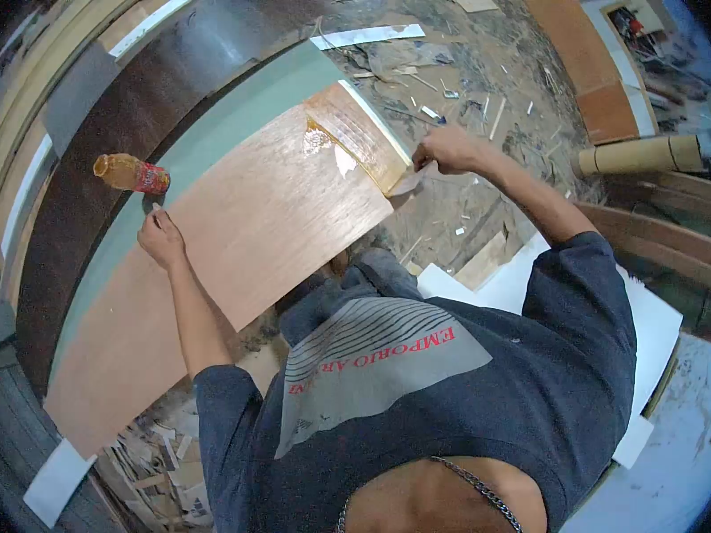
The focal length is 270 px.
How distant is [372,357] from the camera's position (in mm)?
304

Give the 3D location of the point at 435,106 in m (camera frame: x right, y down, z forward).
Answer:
(0.466, -0.934, 1.346)

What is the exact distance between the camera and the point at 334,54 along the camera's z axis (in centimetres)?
119.5

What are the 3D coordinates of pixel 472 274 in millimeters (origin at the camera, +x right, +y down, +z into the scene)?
(721, 49, 1581)

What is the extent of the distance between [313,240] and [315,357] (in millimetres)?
228

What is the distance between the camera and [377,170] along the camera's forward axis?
511 mm

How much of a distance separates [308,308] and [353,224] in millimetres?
312

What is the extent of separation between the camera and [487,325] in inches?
10.29

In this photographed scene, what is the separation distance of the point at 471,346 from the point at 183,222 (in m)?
0.56

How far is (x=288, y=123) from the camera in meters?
0.48

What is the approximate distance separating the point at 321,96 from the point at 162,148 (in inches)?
14.34

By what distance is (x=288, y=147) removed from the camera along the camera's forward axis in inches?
18.95

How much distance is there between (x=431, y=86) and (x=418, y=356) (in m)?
1.63

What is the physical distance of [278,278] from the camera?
50.4 cm

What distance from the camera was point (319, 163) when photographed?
49.4cm

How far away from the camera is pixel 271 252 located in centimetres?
49.8

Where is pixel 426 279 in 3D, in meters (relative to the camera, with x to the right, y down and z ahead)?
(0.344, 0.064, 1.295)
